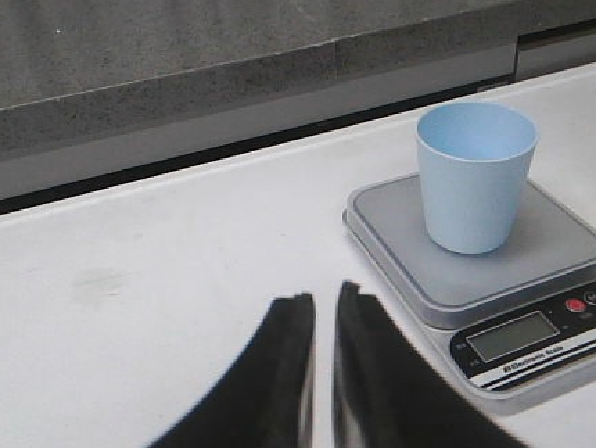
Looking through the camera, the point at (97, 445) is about 15.9 inches away.
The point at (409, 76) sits 27.0 inches from the camera.
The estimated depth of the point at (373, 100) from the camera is 27.0 inches.
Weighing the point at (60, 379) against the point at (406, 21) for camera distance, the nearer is the point at (60, 379).
